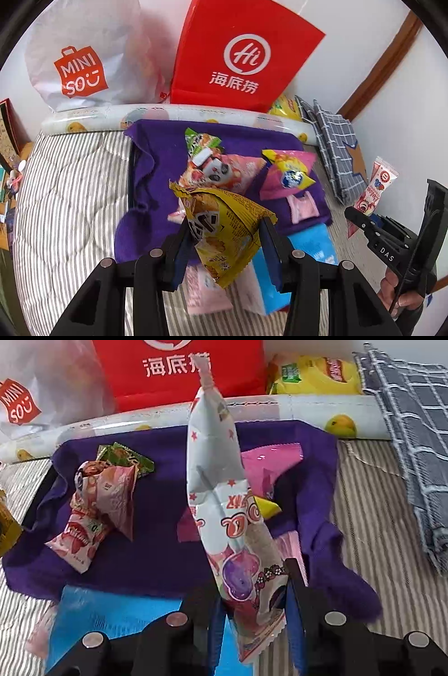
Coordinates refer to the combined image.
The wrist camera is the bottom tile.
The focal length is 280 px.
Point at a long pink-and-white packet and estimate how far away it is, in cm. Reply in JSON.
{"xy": [227, 508], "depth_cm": 9.4}
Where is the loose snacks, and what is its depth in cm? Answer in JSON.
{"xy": [101, 498], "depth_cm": 22.1}
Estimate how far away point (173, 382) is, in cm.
34.0
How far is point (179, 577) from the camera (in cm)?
23.5
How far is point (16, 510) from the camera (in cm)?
30.5
